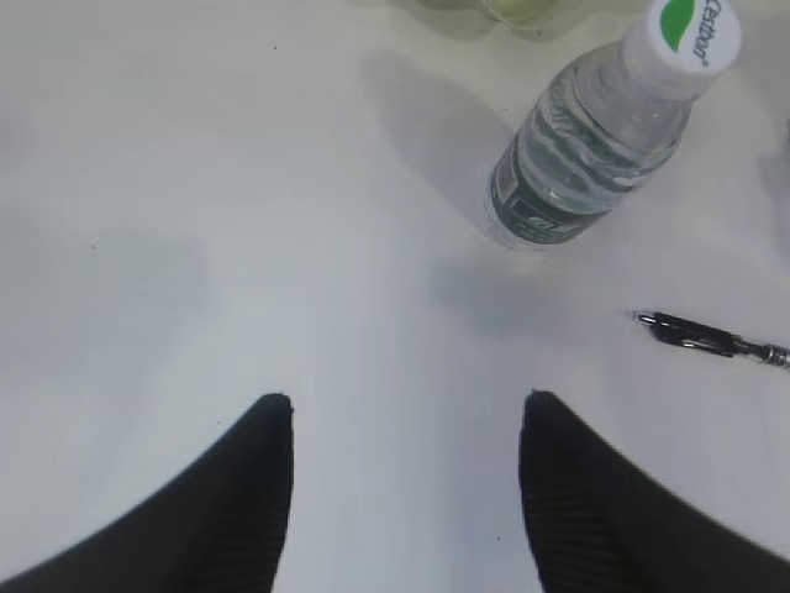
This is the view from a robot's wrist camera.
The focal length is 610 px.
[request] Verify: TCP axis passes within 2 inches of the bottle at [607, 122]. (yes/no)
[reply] No.
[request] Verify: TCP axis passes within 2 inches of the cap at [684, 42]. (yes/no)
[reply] No.
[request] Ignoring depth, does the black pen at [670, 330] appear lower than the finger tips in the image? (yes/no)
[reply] No.
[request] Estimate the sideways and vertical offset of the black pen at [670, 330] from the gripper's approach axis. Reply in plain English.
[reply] Go 6.0 inches right and 3.1 inches down.
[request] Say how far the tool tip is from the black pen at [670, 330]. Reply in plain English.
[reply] 10.7 inches.
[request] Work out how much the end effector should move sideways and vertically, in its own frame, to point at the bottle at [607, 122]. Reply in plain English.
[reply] The gripper should go 2.9 inches right and 1.8 inches up.
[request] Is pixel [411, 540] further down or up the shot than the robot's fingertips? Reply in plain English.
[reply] In the shot, pixel [411, 540] appears further down.
